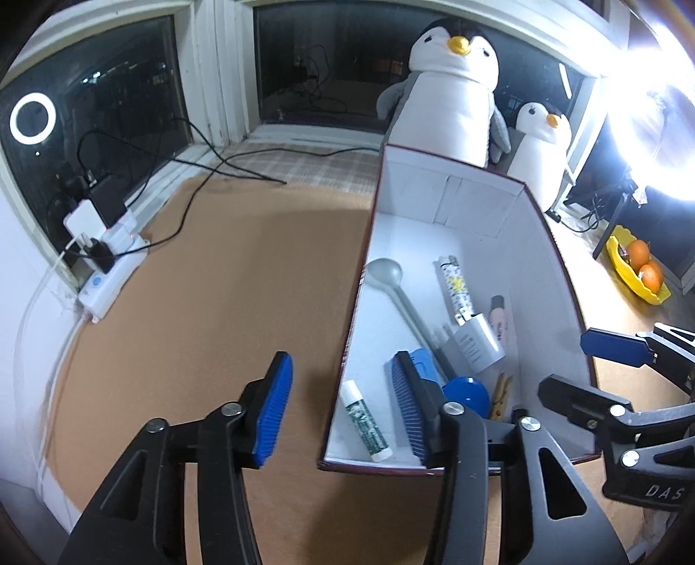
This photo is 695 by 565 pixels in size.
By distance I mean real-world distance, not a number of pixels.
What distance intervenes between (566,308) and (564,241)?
1.028 feet

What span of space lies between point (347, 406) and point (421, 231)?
0.238m

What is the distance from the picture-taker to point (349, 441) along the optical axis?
18.8cm

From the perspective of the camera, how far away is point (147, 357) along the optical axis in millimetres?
213

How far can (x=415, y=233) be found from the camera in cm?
33.1

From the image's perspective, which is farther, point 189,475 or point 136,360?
point 136,360

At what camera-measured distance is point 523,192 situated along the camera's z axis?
262mm

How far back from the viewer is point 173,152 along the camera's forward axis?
15.66 inches

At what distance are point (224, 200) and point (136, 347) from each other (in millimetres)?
244

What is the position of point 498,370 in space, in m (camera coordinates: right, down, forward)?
(0.156, 0.081, 0.227)

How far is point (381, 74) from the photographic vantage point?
0.371 m

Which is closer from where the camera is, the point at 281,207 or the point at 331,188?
the point at 281,207

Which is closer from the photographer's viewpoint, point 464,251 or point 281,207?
point 464,251

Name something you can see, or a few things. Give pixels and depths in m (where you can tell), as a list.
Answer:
- tan table [239,282]: 0.273 m
- yellow tray [625,265]
- green-and-white lip balm stick [365,421]: 0.186 m

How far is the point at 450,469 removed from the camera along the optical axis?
5.3 centimetres

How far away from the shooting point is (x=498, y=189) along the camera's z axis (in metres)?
0.277

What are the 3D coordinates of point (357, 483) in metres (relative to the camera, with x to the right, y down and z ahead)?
(0.011, 0.151, 0.169)

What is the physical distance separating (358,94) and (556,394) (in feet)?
1.782
